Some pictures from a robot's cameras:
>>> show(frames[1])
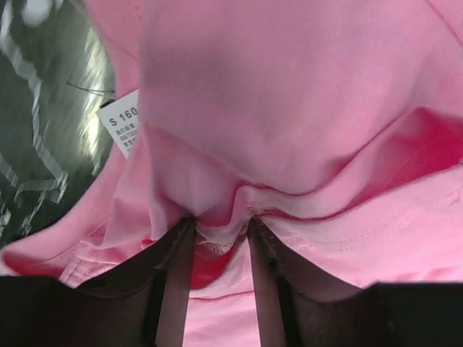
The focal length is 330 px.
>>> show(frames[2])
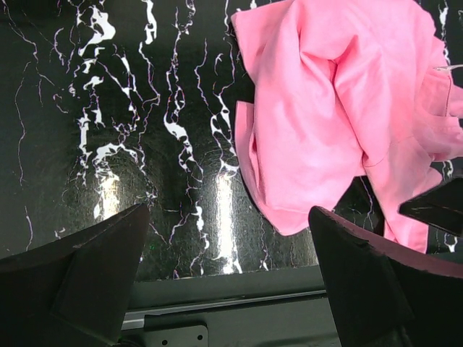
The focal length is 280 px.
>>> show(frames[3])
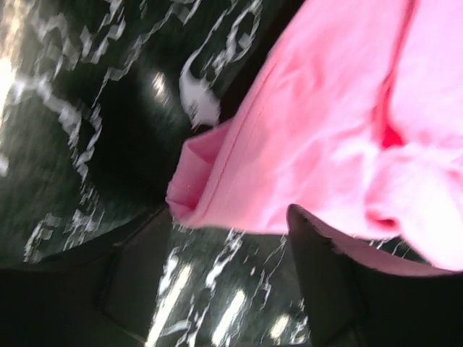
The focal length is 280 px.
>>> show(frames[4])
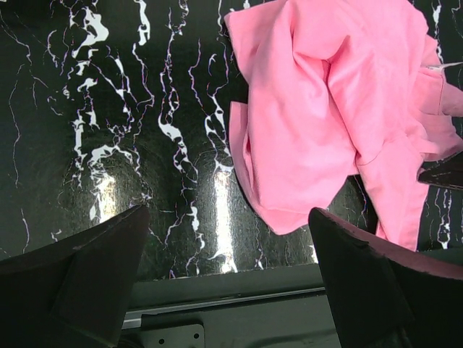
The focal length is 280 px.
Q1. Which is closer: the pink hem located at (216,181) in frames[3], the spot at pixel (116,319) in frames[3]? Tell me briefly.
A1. That's the spot at pixel (116,319) in frames[3].

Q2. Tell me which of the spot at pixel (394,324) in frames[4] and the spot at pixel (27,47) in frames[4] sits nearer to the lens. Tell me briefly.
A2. The spot at pixel (394,324) in frames[4] is closer to the camera.

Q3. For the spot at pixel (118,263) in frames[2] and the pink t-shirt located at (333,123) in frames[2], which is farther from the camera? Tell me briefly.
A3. That's the pink t-shirt located at (333,123) in frames[2].

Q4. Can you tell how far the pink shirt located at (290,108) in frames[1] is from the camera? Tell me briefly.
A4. It's 12.0 cm away.

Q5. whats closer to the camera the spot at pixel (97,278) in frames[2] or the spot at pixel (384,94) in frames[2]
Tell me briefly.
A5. The spot at pixel (97,278) in frames[2], by the look of it.

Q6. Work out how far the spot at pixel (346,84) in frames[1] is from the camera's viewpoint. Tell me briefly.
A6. It's 11.7 cm away.

